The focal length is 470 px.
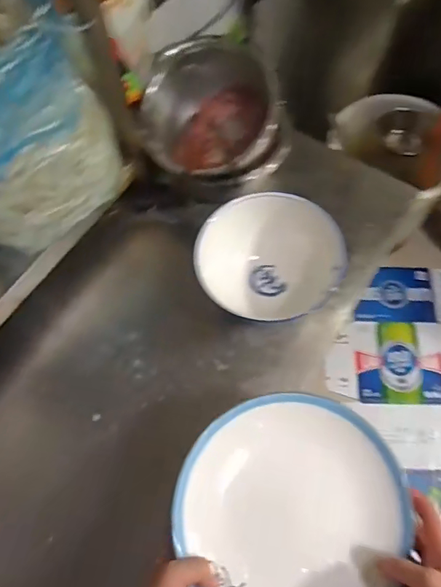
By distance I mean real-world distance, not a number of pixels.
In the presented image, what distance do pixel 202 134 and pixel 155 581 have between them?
2.213 ft

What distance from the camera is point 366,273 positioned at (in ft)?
2.71

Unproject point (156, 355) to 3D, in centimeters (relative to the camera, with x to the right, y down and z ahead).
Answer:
(-9.4, 9.6, 71.0)

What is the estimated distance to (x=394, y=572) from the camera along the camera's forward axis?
425 millimetres

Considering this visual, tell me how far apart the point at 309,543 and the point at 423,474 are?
98.9cm

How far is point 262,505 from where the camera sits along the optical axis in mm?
478

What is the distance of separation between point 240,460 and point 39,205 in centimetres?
41.9

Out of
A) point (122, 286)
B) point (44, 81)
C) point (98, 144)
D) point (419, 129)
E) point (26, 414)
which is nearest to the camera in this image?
point (44, 81)

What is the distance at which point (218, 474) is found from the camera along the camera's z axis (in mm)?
478

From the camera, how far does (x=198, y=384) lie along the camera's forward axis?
0.72 m

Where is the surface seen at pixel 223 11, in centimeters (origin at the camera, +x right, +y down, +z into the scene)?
(1.5, -83.7, 146.1)

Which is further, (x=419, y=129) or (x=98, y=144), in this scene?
(x=419, y=129)

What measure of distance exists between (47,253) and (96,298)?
0.14 m

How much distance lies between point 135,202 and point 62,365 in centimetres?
30.0

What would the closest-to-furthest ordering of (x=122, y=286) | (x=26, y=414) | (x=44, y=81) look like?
(x=44, y=81)
(x=26, y=414)
(x=122, y=286)

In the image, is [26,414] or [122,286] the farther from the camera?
[122,286]

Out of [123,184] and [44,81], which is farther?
[123,184]

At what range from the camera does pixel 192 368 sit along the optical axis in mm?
714

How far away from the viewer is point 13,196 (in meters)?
0.63

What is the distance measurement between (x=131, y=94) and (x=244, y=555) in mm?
662

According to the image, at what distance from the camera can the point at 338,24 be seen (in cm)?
126.5

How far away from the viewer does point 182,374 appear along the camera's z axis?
71.5 cm

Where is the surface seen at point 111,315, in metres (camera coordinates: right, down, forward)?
(-0.186, 0.042, 0.828)
